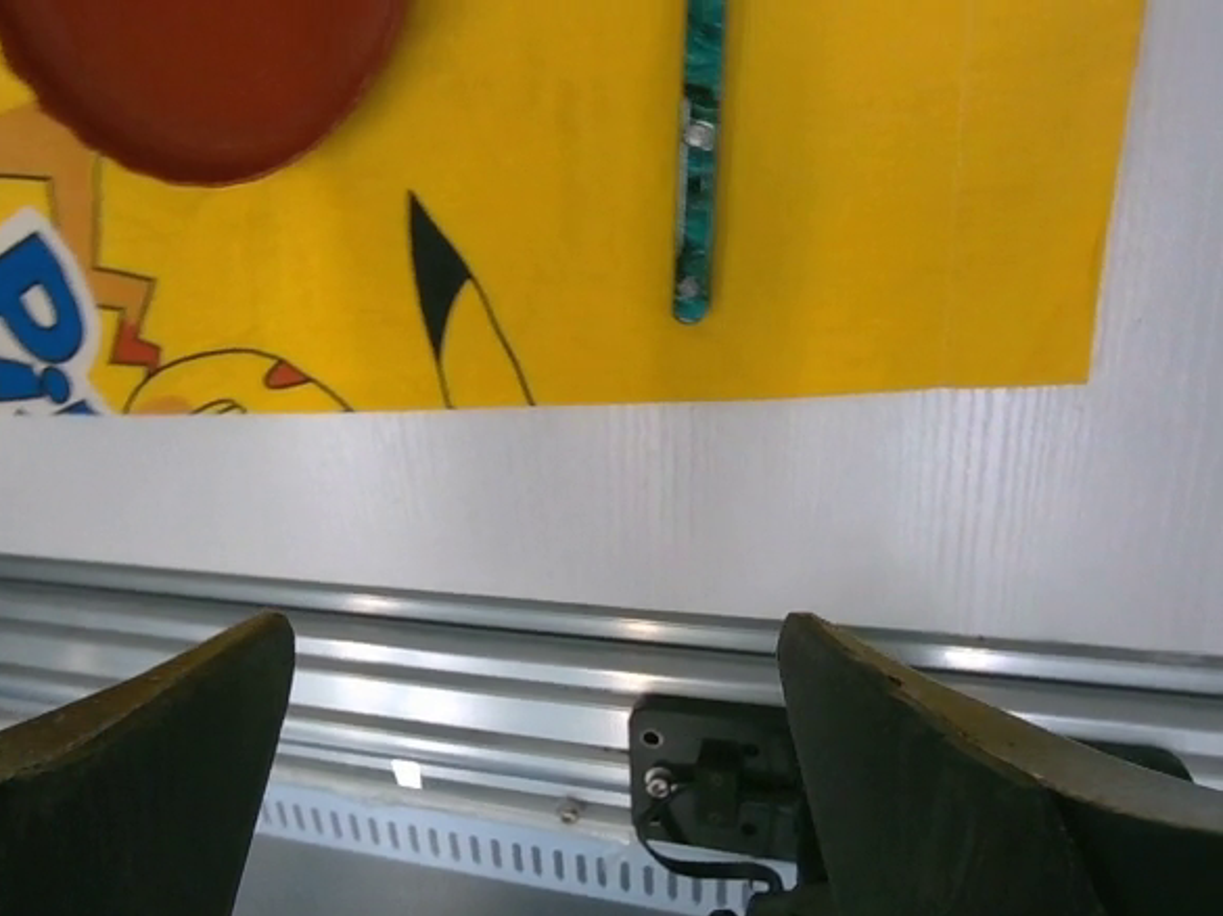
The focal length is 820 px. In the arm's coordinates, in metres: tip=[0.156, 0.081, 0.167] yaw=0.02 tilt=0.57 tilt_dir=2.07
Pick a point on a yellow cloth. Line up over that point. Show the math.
Yellow cloth: at (922, 147)
Where the gripper would land: (666, 411)
Gap right in the picture ≈ 0.071 m
Gap up in the picture ≈ 0.087 m
Picture right, in the arm's axes = (cos(yaw), sin(yaw)) = (cos(0.02), sin(0.02)) = (1.000, 0.020)
Picture up, in the arm's axes = (-sin(yaw), cos(yaw)) = (-0.020, 1.000)
Move = gap right × picture right + gap up × picture up = 0.071 × (1.000, 0.020) + 0.087 × (-0.020, 1.000) = (0.069, 0.088) m
Target = tip + move = (0.156, 0.081) + (0.069, 0.088) = (0.225, 0.169) m
Length of the move = √(0.069² + 0.088²) = 0.112 m
Lined up before the move (within 0.02 m)? 0.112 ≥ 0.02, so no
